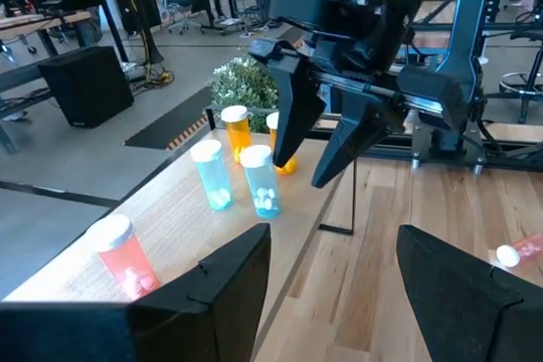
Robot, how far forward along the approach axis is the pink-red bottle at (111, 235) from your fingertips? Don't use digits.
Eight centimetres.
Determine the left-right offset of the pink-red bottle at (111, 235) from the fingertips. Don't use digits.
Left thirteen centimetres.
